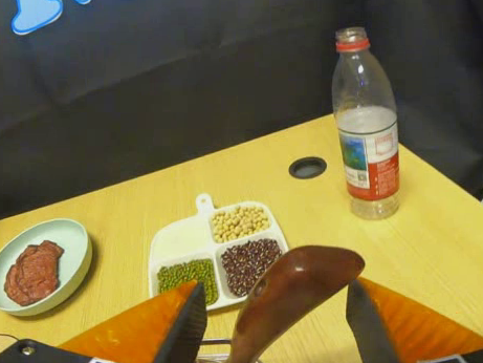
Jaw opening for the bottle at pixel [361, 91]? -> 5.5 centimeters
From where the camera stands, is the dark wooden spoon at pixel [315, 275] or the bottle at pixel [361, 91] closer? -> the dark wooden spoon
